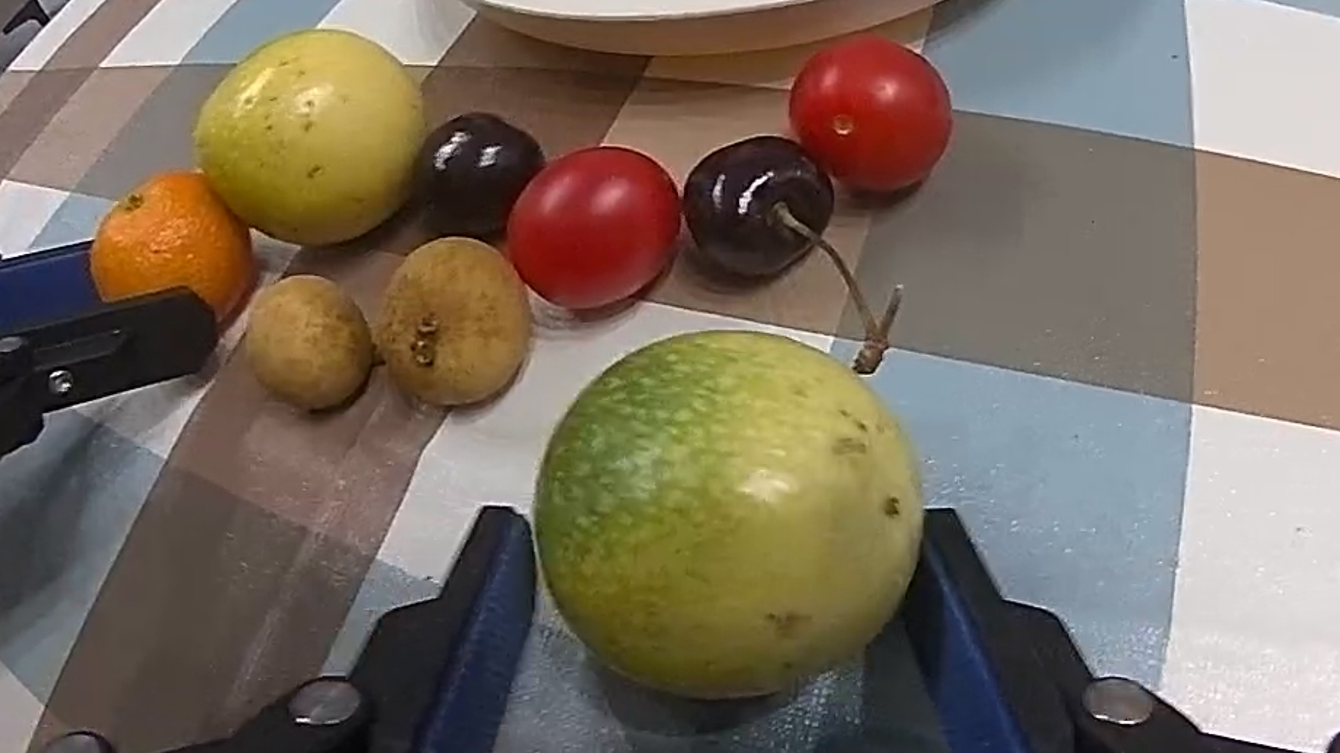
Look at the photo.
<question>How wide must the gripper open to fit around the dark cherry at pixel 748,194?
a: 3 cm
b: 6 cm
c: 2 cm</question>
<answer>a: 3 cm</answer>
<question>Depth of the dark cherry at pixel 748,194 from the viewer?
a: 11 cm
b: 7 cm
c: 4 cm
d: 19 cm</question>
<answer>d: 19 cm</answer>
